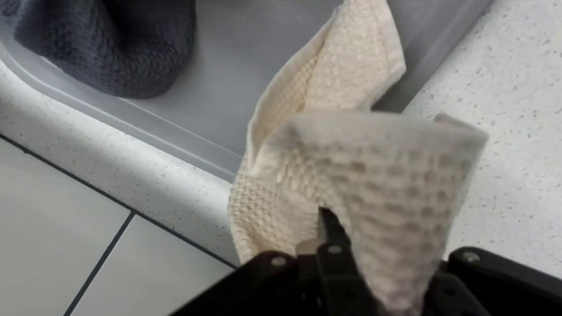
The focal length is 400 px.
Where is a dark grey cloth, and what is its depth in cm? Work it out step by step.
Pixel: (110, 44)
Edge pixels: (23, 47), (194, 47)
Size in pixels = 194 - 23 = 171 px
True size ~ 10.4 cm
Depth = focal length * true size / size in pixels = 400 * 10.4 / 171 = 24.3 cm
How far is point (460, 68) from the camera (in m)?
0.265
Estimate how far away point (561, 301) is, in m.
0.099
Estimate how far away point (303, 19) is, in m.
0.263
